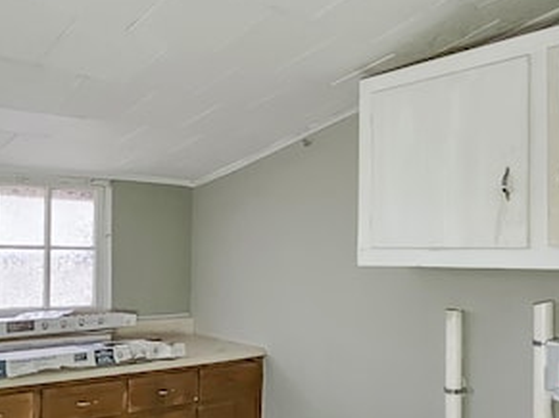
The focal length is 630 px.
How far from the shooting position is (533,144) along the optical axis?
209cm

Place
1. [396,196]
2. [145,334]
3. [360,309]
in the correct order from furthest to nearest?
[145,334] > [360,309] > [396,196]

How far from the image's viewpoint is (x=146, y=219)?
3747mm

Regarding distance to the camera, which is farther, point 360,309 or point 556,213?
point 360,309

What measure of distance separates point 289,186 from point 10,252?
152 centimetres

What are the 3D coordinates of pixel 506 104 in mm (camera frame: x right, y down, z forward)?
(731, -338, 2165)

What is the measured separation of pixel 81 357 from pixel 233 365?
888 millimetres

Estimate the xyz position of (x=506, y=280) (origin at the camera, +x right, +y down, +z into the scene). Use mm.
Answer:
(862, 282, 2508)

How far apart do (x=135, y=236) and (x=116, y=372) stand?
3.50 ft

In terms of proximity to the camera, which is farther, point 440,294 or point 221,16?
point 440,294

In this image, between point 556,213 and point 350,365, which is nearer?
point 556,213

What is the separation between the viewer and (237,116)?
287cm

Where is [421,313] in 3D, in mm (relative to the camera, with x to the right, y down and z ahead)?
(604, 455, 2761)

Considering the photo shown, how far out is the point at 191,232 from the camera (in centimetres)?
395

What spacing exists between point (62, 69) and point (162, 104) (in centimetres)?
51

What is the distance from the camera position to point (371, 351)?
293cm

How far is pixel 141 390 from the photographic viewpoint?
290 cm

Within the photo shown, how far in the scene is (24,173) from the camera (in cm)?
323

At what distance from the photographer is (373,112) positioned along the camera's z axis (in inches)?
98.8

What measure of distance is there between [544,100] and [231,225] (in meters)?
1.99

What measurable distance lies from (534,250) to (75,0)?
5.25 feet

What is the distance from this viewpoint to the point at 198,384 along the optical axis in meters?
3.14

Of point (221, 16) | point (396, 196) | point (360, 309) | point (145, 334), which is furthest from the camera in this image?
point (145, 334)
